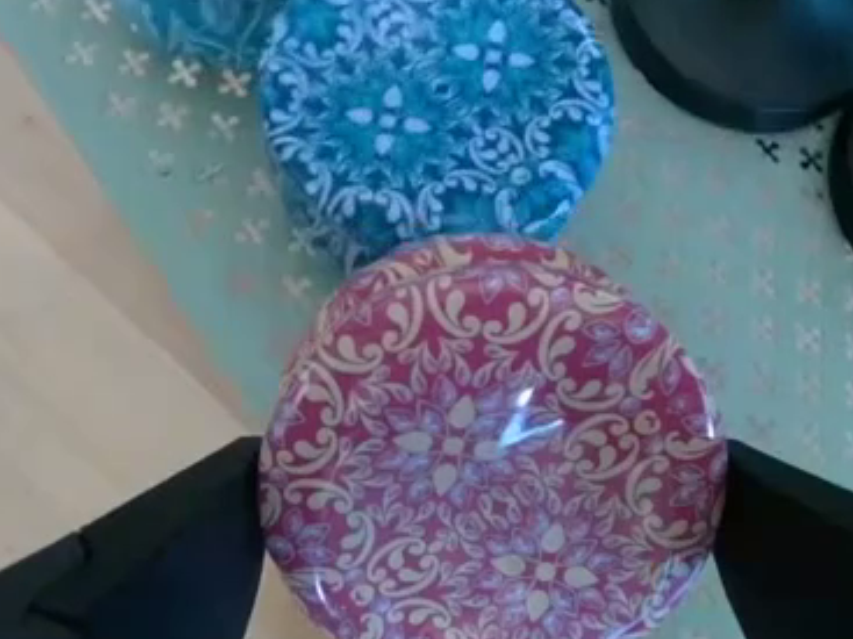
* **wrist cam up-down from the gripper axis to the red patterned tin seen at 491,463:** Up 0.008 m
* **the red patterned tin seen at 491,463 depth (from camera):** 0.096 m
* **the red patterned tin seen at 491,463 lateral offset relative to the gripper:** Left 0.002 m
